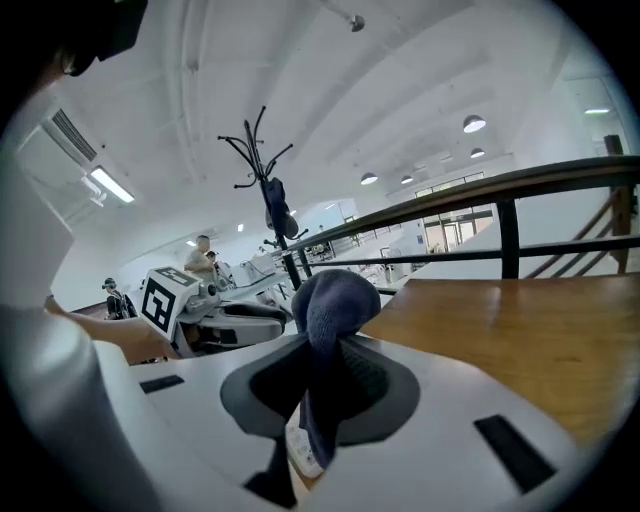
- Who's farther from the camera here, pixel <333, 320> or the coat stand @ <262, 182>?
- The coat stand @ <262, 182>.
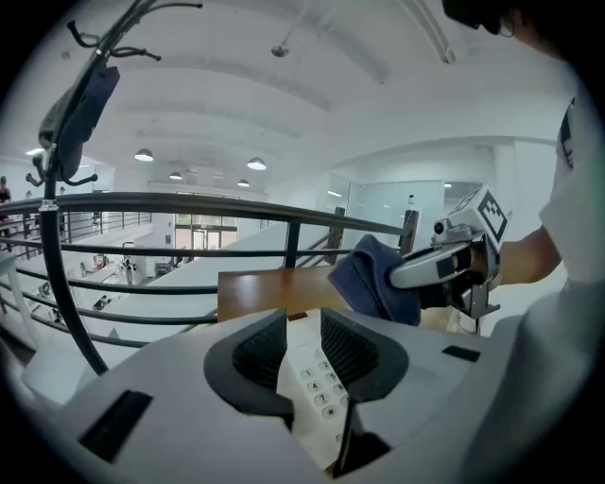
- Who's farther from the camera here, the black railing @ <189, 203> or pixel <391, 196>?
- Pixel <391, 196>.
